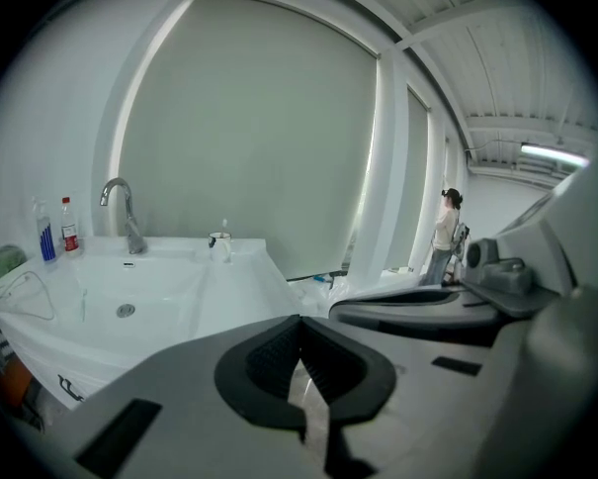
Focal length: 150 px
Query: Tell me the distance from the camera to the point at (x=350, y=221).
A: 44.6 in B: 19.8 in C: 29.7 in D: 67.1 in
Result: A
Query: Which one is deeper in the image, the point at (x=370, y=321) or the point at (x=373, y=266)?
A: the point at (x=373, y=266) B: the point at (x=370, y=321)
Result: A
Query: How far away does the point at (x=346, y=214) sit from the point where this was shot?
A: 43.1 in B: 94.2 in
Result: A
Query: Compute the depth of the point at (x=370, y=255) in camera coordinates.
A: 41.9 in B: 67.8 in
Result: A
